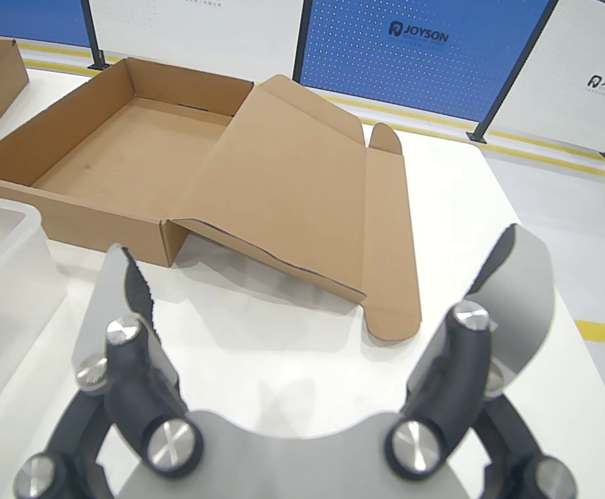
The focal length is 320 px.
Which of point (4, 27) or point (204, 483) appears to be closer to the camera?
point (204, 483)

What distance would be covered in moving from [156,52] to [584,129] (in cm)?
328.0

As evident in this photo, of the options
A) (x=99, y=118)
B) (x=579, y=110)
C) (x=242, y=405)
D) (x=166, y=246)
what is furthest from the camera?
(x=579, y=110)

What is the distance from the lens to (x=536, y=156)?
2361mm

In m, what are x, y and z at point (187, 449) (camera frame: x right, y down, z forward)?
(-0.020, 0.035, 0.057)

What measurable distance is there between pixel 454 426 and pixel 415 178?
48.2 centimetres

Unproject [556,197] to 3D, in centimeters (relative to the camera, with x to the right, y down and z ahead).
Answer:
(166.1, -33.3, 202.4)

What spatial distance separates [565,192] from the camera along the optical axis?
6.841 feet

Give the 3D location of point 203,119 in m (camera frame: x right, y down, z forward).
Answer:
(-0.160, -0.211, 0.507)

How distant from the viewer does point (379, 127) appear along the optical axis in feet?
1.727

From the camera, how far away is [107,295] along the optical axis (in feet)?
0.306

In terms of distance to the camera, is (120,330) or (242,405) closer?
(120,330)

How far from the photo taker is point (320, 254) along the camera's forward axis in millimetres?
314

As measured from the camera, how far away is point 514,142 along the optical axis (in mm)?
2460

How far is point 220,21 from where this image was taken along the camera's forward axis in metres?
2.027

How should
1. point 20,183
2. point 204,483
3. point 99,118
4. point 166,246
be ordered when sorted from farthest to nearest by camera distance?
point 99,118
point 20,183
point 166,246
point 204,483

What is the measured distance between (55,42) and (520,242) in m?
3.230

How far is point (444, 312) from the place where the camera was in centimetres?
34.6

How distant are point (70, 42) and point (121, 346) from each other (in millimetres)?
3111

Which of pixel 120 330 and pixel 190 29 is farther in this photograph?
pixel 190 29

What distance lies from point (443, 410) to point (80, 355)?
3.45 inches

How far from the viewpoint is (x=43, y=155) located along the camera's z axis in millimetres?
370

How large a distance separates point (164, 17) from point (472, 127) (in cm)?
241.0
